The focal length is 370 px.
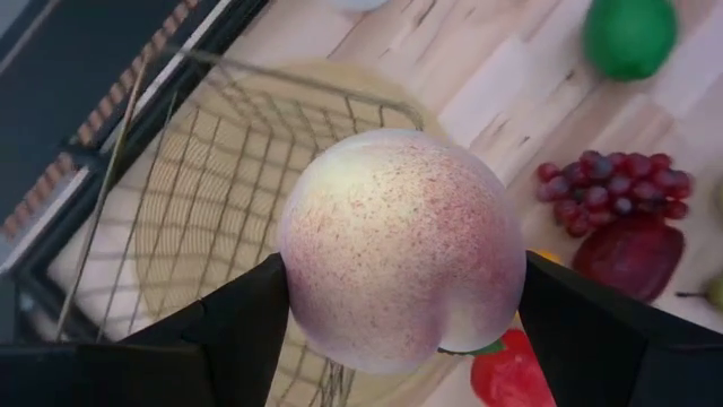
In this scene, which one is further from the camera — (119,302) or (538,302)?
(119,302)

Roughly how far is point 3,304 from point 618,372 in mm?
550

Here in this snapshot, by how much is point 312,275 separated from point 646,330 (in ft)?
0.213

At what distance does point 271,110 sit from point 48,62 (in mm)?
1583

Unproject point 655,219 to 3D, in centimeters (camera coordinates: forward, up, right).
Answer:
(29.4, -1.0, 23.6)

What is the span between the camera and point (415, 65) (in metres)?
0.378

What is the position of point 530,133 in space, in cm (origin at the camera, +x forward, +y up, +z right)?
(35.8, 7.2, 16.3)

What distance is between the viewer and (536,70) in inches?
14.24

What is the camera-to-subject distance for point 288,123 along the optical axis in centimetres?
38.8

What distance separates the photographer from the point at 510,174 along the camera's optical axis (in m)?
0.358

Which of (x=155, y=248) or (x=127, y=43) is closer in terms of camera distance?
(x=155, y=248)

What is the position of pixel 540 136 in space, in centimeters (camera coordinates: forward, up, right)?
(35.7, 7.0, 17.2)

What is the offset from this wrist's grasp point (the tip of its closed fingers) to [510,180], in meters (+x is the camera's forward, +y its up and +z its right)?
(0.249, 0.046, 0.132)

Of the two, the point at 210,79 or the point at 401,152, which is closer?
the point at 401,152

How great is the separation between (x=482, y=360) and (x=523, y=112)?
0.772 feet

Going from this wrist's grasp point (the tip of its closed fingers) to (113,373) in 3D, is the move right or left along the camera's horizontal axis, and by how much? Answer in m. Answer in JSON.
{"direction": "left", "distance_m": 0.039}

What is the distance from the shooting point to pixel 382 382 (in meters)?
0.355

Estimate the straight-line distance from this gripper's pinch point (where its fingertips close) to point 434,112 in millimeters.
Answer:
292

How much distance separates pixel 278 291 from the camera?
9.2 centimetres

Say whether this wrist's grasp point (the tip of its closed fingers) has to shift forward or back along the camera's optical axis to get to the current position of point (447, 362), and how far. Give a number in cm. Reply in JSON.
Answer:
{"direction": "forward", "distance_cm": 24.2}

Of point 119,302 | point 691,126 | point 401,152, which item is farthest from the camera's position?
point 119,302

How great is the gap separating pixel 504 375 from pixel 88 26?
180.6 cm

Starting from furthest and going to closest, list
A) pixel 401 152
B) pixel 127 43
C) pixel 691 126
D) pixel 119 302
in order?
pixel 127 43
pixel 119 302
pixel 691 126
pixel 401 152

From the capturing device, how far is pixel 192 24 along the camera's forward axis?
0.398m

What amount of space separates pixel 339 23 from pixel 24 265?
43.5 centimetres

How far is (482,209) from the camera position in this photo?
8.4 cm

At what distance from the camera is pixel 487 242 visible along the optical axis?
3.28 inches
